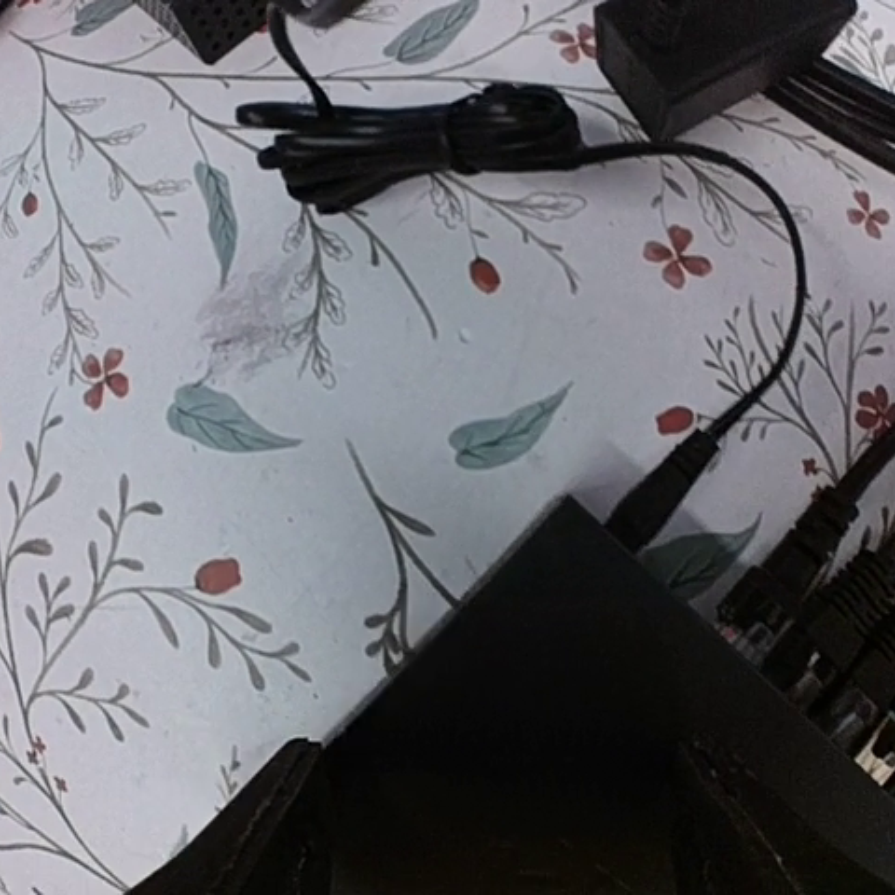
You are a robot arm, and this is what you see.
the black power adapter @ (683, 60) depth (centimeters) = 9.8
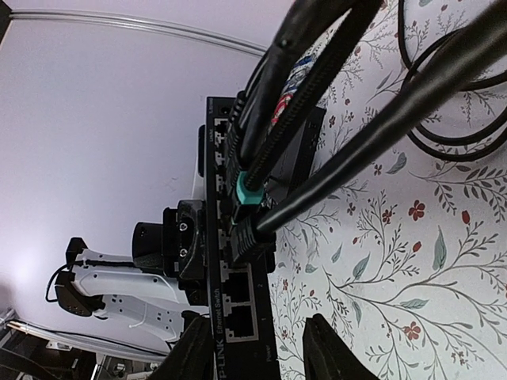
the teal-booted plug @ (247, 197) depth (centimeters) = 9.1
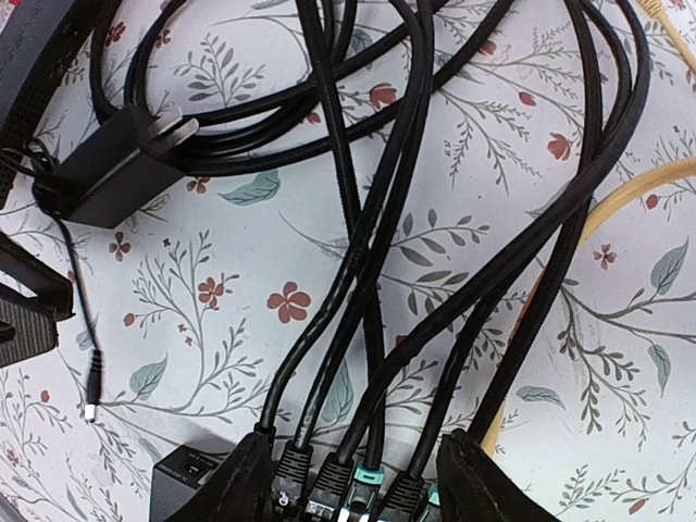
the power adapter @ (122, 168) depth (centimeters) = 11.6
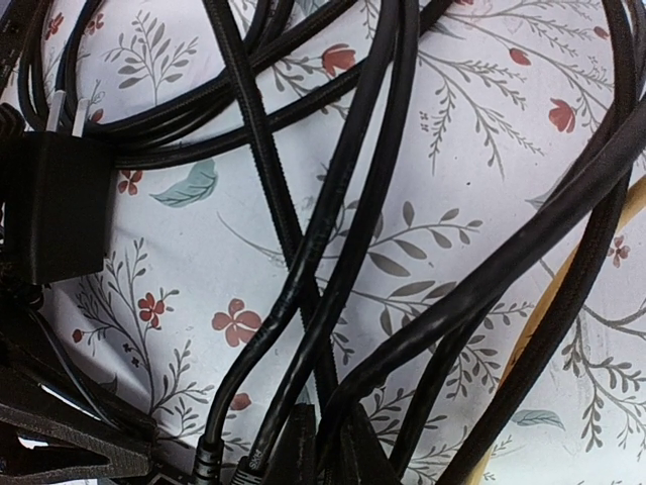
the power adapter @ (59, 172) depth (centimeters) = 9.0
